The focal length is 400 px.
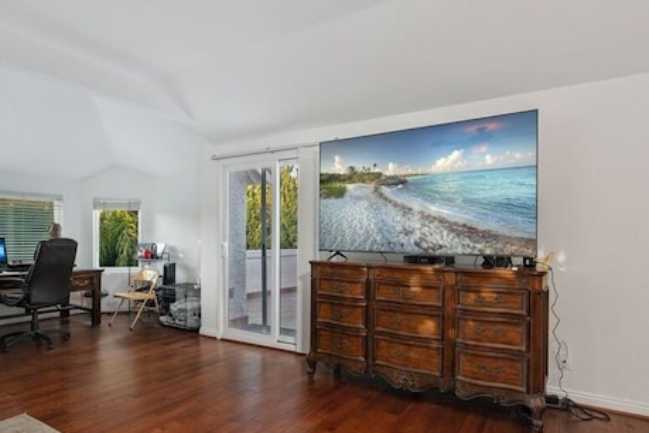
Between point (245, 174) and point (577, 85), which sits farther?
point (245, 174)

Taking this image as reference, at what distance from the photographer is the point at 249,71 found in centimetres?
365

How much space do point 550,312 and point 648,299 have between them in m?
0.59

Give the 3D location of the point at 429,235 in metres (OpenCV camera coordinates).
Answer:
(0.84, 0.16, 3.34)

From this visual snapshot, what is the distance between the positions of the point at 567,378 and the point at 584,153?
1.68 m

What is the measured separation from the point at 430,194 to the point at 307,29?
5.20 feet

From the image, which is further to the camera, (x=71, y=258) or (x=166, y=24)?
(x=71, y=258)

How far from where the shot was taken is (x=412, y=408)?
9.58 ft

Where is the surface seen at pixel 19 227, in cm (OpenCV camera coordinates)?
(-456, 16, 571)

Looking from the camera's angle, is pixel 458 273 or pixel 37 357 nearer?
pixel 458 273

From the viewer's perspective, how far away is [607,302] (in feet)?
9.91

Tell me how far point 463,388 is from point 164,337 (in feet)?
11.8

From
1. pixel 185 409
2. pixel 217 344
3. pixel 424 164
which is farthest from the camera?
pixel 217 344

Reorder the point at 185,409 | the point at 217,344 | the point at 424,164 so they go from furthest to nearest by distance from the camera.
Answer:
the point at 217,344
the point at 424,164
the point at 185,409

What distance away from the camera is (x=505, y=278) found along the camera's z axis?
109 inches

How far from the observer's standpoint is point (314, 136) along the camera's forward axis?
14.2 ft

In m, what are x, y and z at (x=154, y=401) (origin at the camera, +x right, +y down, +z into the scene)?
(-1.28, 1.40, 2.88)

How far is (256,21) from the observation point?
295 centimetres

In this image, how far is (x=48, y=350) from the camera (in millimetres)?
4144

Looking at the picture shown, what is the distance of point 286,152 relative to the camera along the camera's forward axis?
4484 millimetres

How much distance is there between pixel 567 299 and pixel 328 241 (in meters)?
1.97

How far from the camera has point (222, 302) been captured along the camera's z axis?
485 centimetres

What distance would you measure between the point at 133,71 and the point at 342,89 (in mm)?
1971
